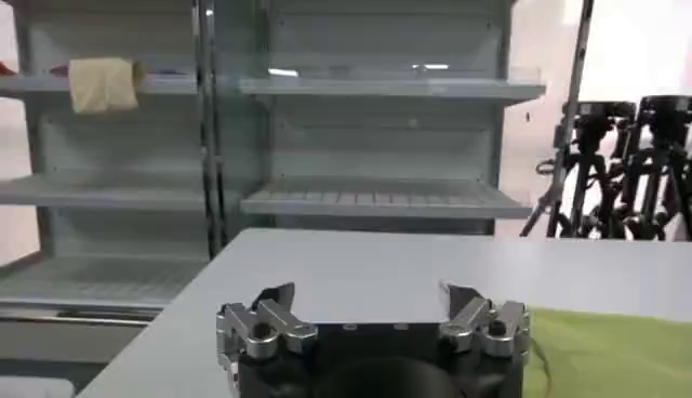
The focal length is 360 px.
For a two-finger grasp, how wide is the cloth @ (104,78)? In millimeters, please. I'd estimate 193 millimeters.
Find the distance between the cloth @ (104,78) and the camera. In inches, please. It's 40.9 inches away.
